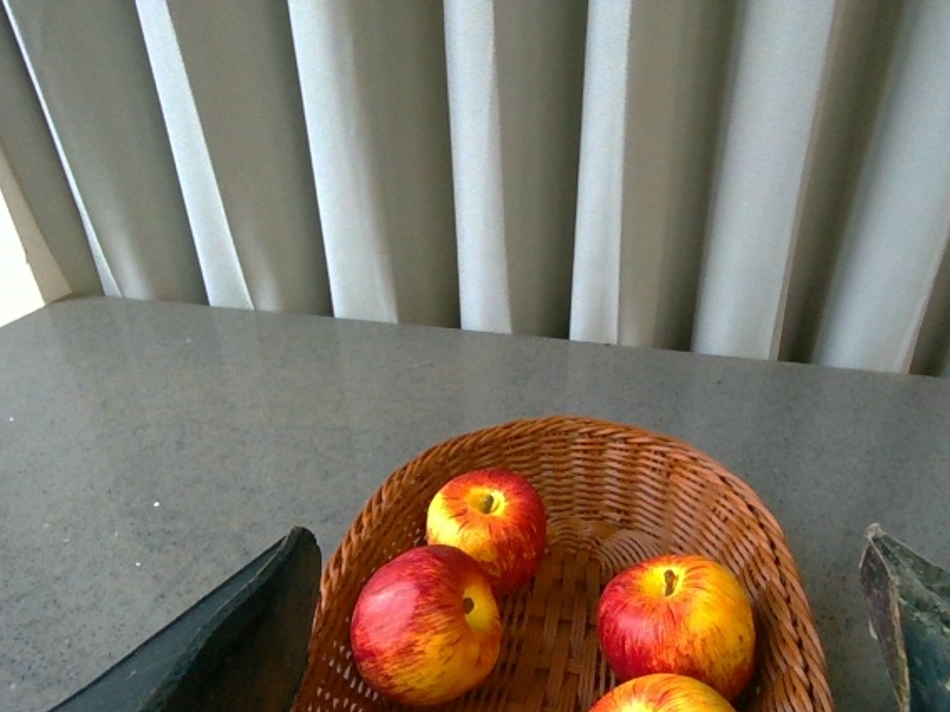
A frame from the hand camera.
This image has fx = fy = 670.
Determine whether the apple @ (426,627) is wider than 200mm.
no
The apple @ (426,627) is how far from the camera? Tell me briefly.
Around 292mm.
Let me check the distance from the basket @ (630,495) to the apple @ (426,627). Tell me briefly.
About 193mm apart.
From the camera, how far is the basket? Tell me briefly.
Approximately 444mm.
